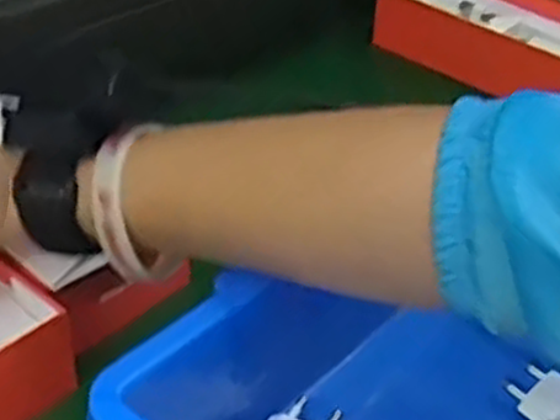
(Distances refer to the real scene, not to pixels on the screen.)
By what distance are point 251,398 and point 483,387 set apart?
119 mm

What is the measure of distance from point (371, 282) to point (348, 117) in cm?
6.6

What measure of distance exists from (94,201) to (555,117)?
0.182 m

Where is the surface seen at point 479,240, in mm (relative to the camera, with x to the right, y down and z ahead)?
(67, 10, 309)

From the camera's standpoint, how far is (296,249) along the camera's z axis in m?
0.369

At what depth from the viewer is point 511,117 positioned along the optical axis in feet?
1.010

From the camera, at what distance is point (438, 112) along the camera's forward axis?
1.085 ft

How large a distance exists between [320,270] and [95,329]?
0.149 meters

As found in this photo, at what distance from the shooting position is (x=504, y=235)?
0.302m

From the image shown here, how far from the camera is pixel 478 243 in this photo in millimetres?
310

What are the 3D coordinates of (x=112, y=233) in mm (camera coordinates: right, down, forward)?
(-66, 10, 383)

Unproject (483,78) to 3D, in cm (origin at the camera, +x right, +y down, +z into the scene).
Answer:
(15.6, -10.1, 71.2)

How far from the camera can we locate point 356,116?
0.340 m

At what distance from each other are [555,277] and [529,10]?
0.522m

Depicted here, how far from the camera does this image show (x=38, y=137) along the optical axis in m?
0.386

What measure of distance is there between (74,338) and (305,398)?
11.5 centimetres

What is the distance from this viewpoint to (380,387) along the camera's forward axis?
0.473 metres

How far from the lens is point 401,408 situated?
0.463m
